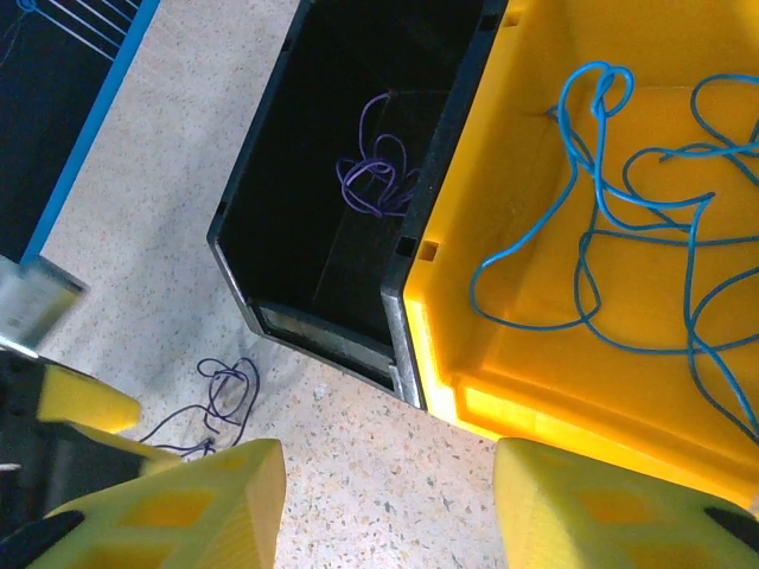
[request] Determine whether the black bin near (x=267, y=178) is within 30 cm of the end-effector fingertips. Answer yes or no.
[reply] Yes.
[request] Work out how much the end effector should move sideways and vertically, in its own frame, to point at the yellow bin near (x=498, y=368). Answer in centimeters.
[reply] Right 5.0 cm and down 5.0 cm.
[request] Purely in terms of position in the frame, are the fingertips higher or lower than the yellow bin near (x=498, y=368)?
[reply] Lower.
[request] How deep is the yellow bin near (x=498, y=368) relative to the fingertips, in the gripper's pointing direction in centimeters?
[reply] 10.1 cm.
